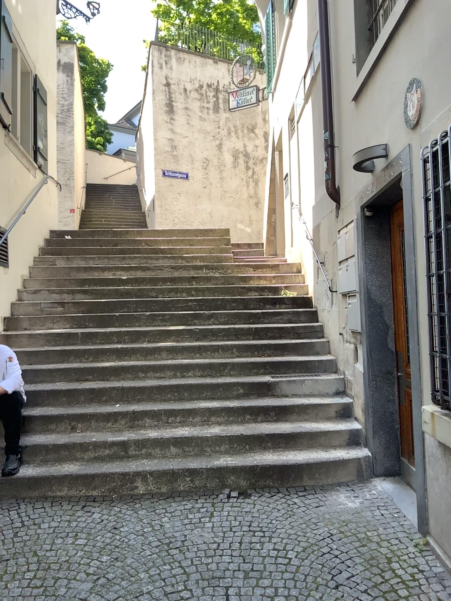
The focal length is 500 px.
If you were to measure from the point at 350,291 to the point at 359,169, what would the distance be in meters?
1.12

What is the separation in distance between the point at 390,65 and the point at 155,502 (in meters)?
3.35

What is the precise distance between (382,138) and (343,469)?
2.48m

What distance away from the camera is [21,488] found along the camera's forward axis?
3.63 m

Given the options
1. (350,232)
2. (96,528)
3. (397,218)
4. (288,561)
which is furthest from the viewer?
(350,232)

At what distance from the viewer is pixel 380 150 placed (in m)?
3.41

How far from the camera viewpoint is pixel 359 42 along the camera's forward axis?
13.1ft

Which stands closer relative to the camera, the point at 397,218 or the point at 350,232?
the point at 397,218

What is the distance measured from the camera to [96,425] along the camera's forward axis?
4324mm

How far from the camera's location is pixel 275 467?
3857 millimetres

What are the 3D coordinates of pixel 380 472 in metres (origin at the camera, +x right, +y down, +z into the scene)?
(1.22, 1.37, 3.96)

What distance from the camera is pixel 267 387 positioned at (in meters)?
4.82

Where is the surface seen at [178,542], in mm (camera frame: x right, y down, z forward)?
(-289, 1469, 3021)

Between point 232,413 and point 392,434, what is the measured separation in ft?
4.51

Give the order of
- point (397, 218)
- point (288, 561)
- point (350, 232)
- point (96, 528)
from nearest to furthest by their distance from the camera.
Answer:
point (288, 561)
point (96, 528)
point (397, 218)
point (350, 232)

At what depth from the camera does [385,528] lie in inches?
121

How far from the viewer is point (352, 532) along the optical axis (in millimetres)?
3039

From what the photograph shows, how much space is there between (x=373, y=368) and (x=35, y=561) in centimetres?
270

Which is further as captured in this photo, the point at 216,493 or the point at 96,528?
the point at 216,493

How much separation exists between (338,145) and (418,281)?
234 centimetres

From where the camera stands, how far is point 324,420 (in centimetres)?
434

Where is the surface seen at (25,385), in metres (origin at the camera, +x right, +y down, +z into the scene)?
(-1.89, 0.81, 4.72)

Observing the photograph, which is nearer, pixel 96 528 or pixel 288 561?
pixel 288 561
